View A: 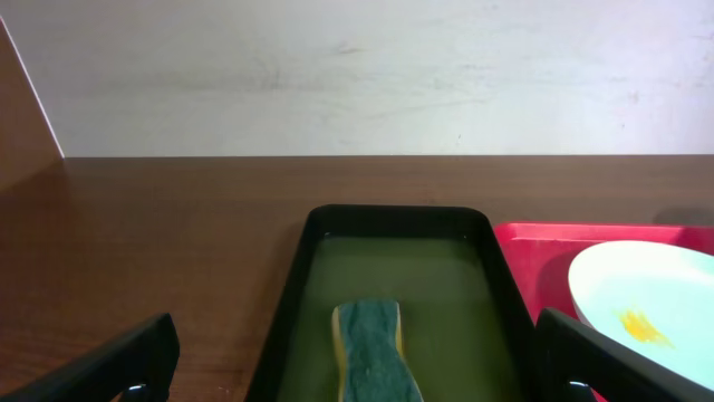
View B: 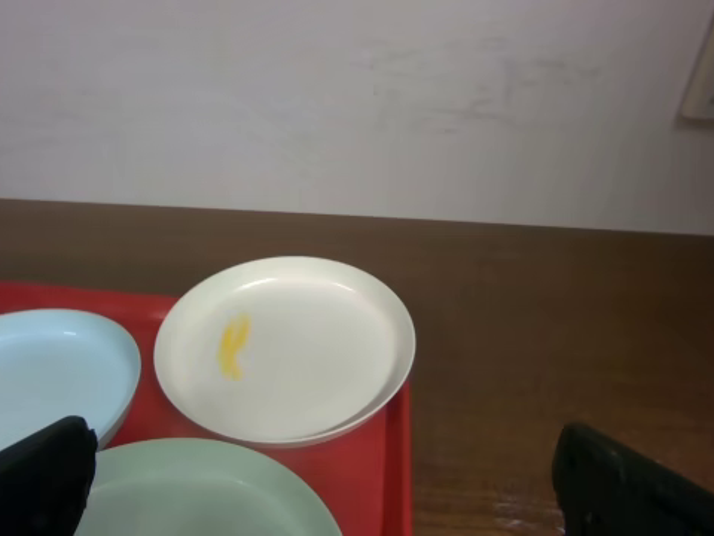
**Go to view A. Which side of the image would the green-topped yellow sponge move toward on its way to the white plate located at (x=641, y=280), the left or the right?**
Right

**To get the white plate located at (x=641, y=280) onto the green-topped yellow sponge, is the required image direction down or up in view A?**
Down

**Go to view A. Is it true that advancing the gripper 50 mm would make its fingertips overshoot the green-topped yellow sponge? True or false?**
False

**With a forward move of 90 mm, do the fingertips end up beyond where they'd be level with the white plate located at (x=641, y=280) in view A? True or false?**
False

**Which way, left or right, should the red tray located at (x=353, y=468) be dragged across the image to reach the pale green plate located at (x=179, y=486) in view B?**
Left

